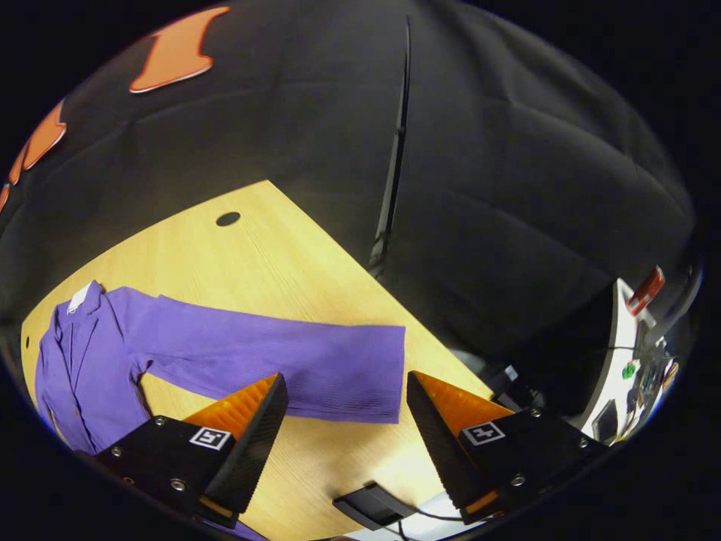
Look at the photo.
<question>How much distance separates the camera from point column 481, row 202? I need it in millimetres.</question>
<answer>Its depth is about 620 millimetres.</answer>
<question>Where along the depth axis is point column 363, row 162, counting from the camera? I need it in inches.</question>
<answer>About 26.8 inches from the camera.</answer>
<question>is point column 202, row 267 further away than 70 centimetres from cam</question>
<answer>no</answer>
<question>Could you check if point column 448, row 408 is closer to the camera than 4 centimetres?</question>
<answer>no</answer>
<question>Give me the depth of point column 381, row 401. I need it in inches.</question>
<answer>About 8.3 inches.</answer>
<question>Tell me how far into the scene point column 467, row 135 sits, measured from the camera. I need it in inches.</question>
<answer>About 20.4 inches from the camera.</answer>
